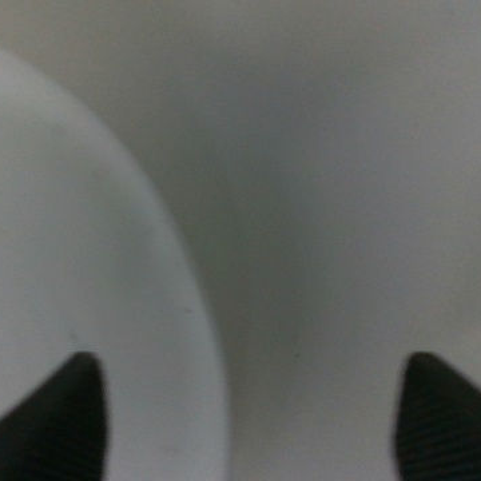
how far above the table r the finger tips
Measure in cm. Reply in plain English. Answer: The tool tip's height over the table is 2.4 cm.
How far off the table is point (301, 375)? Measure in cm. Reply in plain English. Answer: Relative to the table, the height of point (301, 375) is 0.0 cm.
